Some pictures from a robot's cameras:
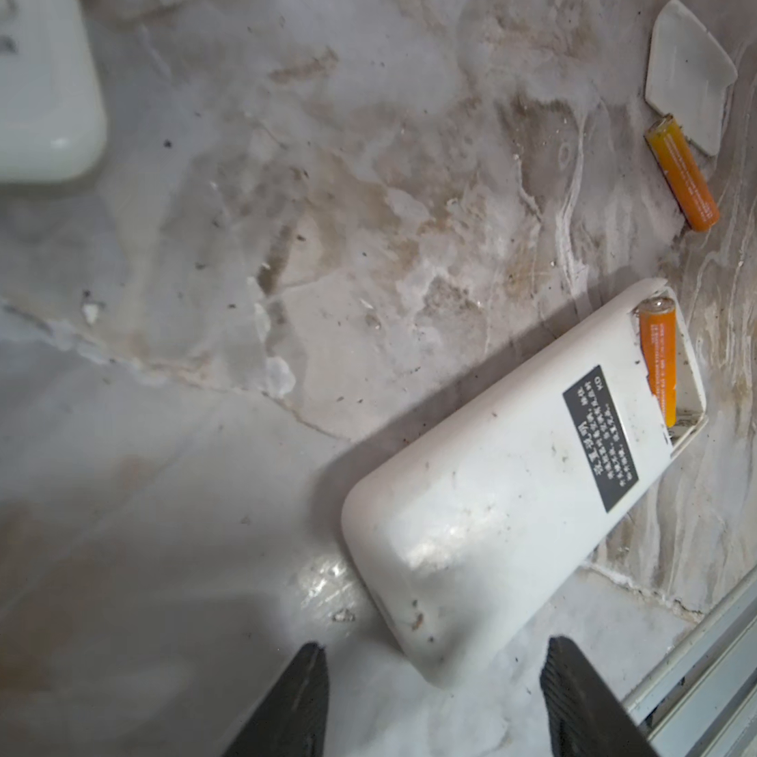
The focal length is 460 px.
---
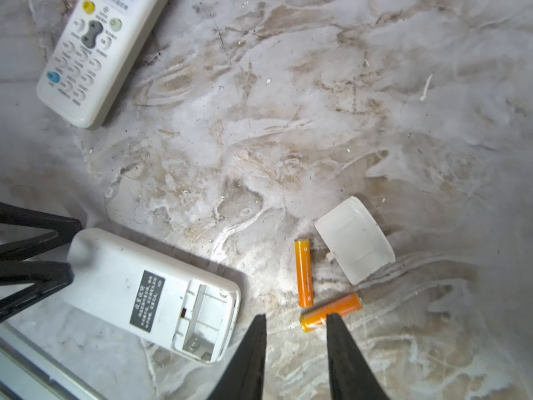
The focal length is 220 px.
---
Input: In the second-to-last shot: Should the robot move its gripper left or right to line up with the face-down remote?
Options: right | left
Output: right
